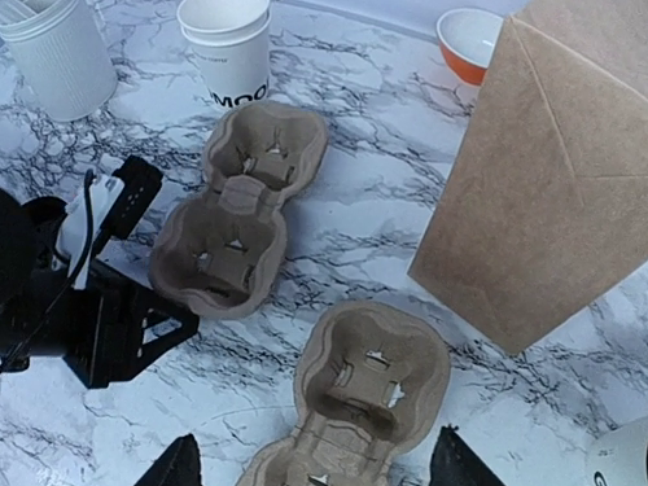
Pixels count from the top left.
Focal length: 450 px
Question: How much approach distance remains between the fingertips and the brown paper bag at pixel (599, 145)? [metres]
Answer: The brown paper bag at pixel (599, 145): 0.102 m.

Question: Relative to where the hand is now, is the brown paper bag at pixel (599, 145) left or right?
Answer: Looks like right.

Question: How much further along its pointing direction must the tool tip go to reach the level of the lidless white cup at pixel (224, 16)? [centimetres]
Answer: 39.0 cm forward.

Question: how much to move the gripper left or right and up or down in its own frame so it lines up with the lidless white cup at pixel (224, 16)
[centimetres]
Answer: The in-plane displacement from the gripper axis to the lidless white cup at pixel (224, 16) amounts to 8.3 cm left and 10.4 cm up.

